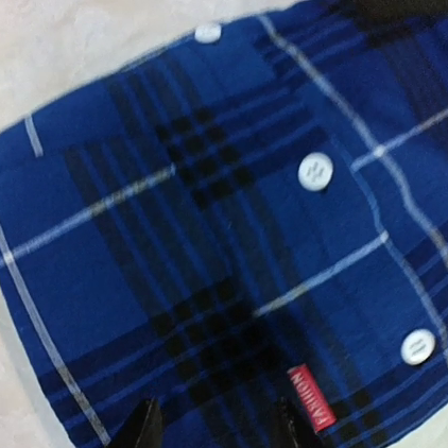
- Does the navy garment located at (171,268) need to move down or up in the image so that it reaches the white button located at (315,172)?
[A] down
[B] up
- [B] up
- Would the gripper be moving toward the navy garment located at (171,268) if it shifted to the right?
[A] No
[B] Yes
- [A] No
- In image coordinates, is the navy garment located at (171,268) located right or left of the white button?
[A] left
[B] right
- [A] left
